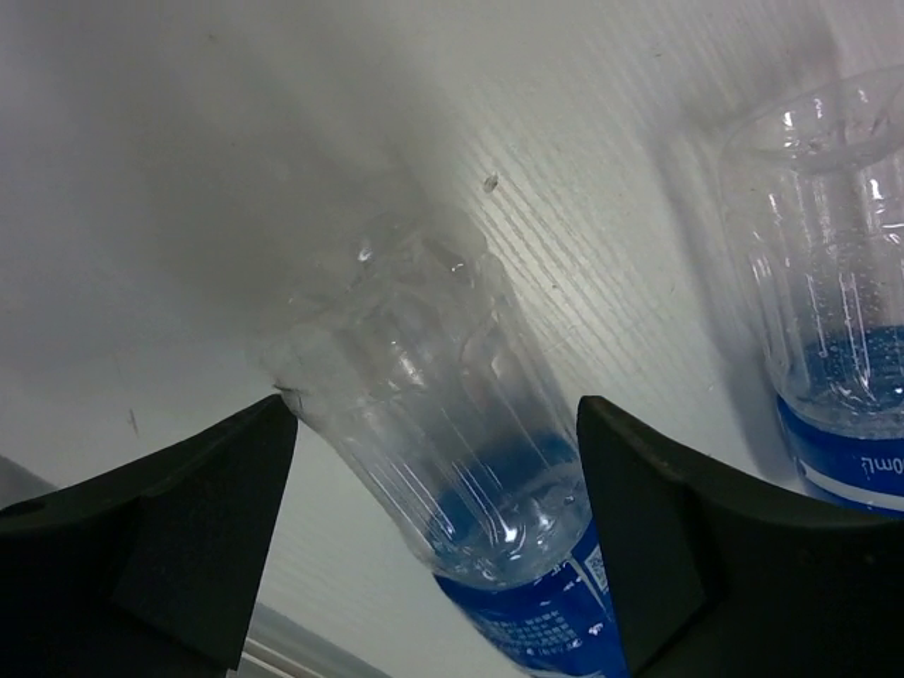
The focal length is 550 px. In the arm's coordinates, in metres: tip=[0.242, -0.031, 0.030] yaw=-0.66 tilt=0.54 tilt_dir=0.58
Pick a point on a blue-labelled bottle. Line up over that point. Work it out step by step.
Blue-labelled bottle: pixel (400, 349)
Going straight down, the gripper lands at: (417, 357)
Error right in the image ~ -0.005 m
Error up in the image ~ 0.004 m
Image right, in the arm's axes = (cos(yaw), sin(yaw)) = (cos(-0.66), sin(-0.66)) = (0.790, -0.613)
Image up, in the arm's axes = (-sin(yaw), cos(yaw)) = (0.613, 0.790)
Move = error right * image right + error up * image up = -0.005 * (0.790, -0.613) + 0.004 * (0.613, 0.790) = (-0.001, 0.006) m
Target = tip + move = (0.242, -0.031) + (-0.001, 0.006) = (0.241, -0.025) m
Length of the move = sqrt((-0.001)**2 + 0.006**2) = 0.006 m
Already lined up (within 0.02 m)? 0.006 < 0.02, so yes
